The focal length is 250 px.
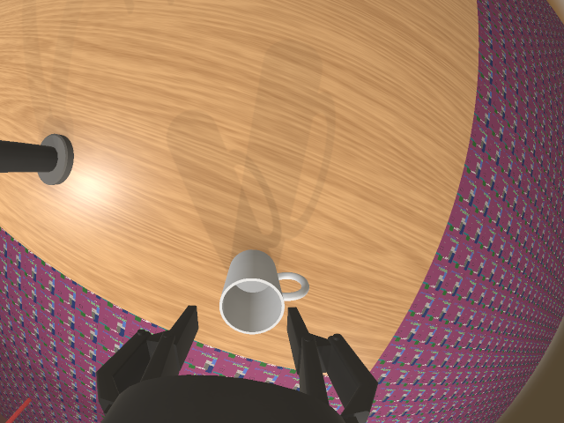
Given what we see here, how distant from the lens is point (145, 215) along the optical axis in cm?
33.7

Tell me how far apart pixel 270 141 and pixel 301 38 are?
18.2cm

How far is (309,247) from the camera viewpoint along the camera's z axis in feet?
1.21

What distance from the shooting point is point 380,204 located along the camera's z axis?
0.37 m

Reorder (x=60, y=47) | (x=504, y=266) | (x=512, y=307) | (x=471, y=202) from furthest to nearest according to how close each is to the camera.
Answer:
(x=512, y=307) → (x=504, y=266) → (x=471, y=202) → (x=60, y=47)

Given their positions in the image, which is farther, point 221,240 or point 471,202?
point 471,202

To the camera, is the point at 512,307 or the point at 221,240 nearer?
the point at 221,240

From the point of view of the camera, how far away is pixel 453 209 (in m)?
1.19

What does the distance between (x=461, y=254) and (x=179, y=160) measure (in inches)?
61.42

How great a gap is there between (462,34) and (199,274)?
722 mm

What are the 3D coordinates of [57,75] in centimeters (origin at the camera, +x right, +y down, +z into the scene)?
(-41.6, -26.1, 28.3)

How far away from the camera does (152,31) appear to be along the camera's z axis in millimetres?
301

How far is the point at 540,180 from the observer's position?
50.77 inches

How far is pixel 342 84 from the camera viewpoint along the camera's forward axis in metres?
0.35

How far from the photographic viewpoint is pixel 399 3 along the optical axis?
337 millimetres

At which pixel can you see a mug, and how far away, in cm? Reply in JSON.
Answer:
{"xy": [256, 297], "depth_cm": 34.7}

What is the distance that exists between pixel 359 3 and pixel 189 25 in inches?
12.01

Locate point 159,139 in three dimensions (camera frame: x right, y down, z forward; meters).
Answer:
(-0.179, -0.107, 0.327)
